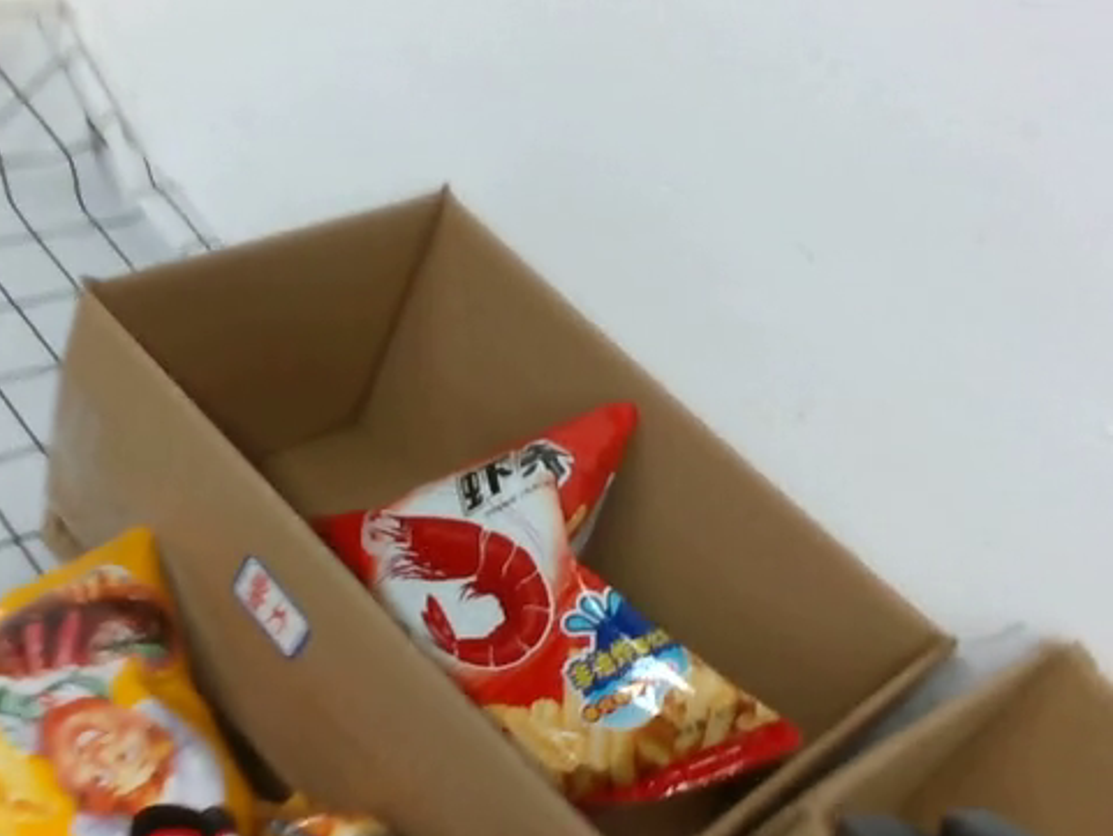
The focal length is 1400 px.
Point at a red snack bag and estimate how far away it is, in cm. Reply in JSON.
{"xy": [621, 712], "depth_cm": 51.9}
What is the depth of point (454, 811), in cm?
47.2
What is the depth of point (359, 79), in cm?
69.2
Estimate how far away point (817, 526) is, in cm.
58.2
